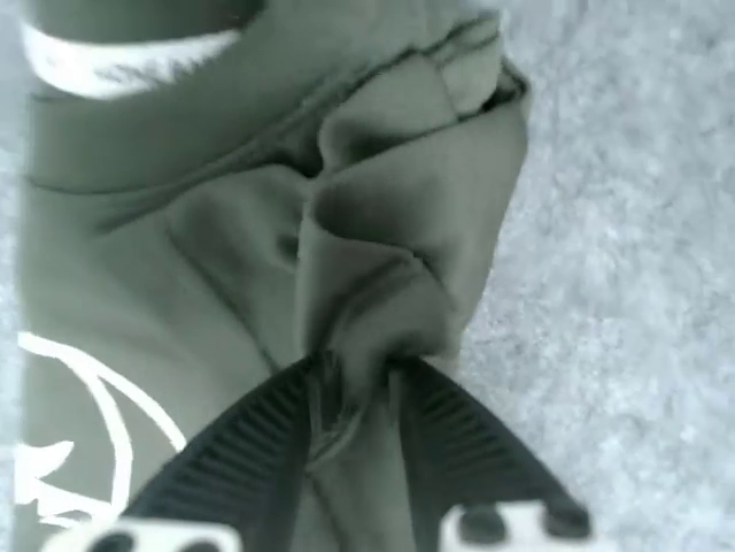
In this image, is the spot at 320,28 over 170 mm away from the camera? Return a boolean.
false
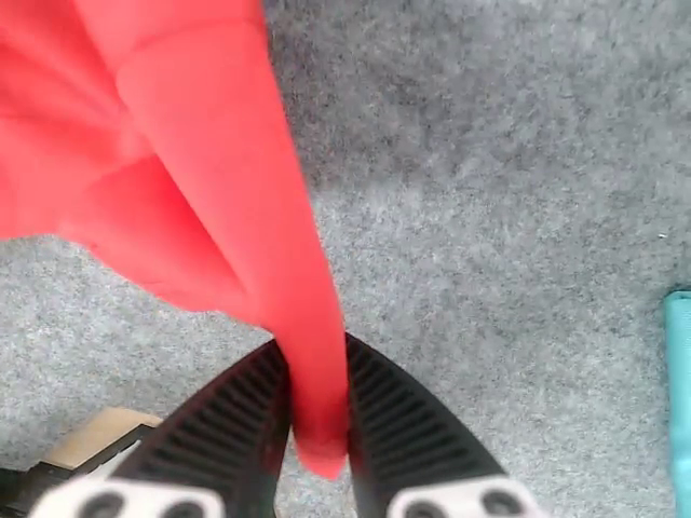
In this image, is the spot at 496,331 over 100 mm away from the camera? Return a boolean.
true
